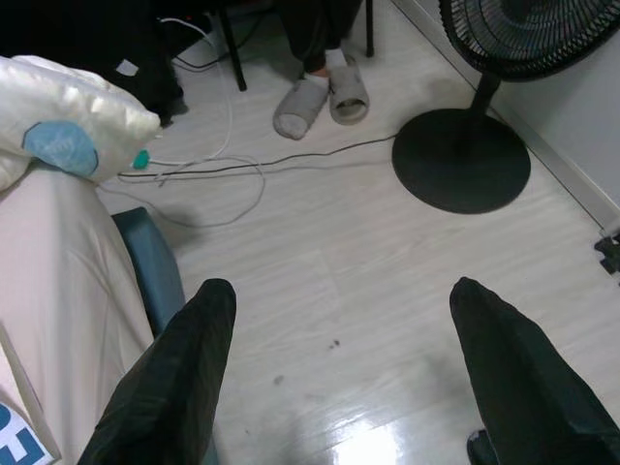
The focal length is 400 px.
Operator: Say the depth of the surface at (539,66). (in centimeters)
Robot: 66.2 cm.
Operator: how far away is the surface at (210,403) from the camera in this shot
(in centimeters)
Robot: 7.9 cm.
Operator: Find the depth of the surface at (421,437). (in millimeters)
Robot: 677 mm.
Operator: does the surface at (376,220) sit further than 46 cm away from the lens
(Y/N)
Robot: Y.
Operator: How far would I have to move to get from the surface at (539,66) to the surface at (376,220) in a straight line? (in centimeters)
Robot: 42.9 cm.
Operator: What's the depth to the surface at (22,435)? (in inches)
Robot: 11.4 in.
